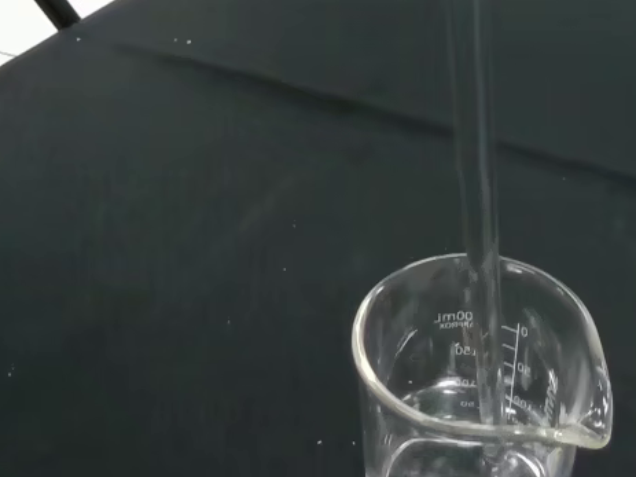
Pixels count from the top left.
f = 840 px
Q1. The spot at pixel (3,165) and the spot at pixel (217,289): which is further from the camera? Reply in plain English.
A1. The spot at pixel (3,165).

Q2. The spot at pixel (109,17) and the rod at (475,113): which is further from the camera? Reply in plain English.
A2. The spot at pixel (109,17).

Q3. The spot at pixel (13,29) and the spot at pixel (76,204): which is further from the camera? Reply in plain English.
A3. The spot at pixel (13,29).

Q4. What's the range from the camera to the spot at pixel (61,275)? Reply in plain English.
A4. About 405mm from the camera.

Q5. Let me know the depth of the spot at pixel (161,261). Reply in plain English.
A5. Its depth is about 407mm.

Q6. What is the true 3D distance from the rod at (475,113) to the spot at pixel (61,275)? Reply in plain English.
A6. Around 238mm.

